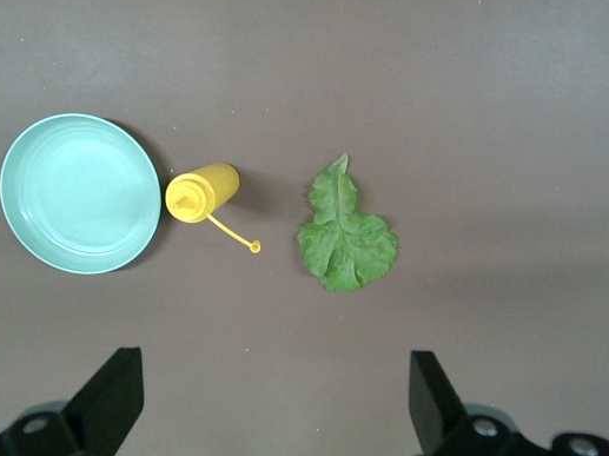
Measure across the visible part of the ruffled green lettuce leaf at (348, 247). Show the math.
Real size ≈ 14.4 cm
Edge pixels: (311, 186), (370, 282)
Apparent size = √((370 - 311)² + (282 - 186)²) = 113 px
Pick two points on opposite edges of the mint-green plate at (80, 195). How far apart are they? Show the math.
Real size ≈ 19.7 cm
Edge pixels: (80, 114), (80, 273)
Apparent size = 273 - 114 = 159 px
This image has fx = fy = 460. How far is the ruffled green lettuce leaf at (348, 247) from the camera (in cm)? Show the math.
Distance from the camera = focal length × real size / apparent size = 460 × 14.4 / 113 = 58.6 cm
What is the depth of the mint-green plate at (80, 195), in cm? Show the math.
Distance from the camera = focal length × real size / apparent size = 460 × 19.7 / 159 = 57.0 cm
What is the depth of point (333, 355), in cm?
60.2
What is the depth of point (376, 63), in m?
0.537
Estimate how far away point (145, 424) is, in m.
0.628
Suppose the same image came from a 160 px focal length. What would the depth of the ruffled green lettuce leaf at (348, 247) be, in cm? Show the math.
Distance from the camera = focal length × real size / apparent size = 160 × 14.4 / 113 = 20.4 cm
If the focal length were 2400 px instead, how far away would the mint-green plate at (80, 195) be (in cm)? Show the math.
Distance from the camera = focal length × real size / apparent size = 2400 × 19.7 / 159 = 297.4 cm
